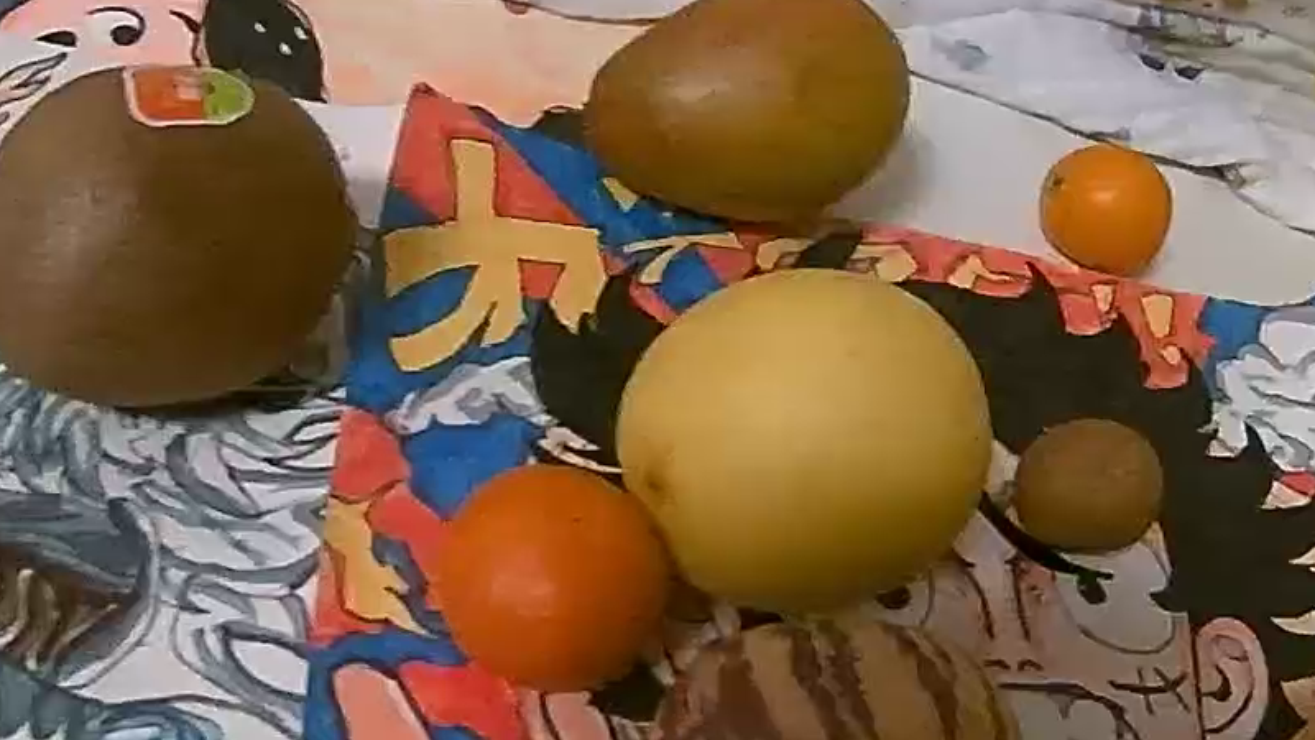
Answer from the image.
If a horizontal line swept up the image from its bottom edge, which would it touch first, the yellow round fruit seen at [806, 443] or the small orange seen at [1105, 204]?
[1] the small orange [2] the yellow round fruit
2
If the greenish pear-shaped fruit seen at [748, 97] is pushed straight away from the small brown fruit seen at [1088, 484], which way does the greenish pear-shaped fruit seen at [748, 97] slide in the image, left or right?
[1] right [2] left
2
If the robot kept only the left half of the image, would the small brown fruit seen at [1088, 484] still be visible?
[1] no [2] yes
1
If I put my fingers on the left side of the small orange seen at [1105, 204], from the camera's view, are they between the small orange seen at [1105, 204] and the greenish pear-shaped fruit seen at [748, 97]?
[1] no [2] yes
2
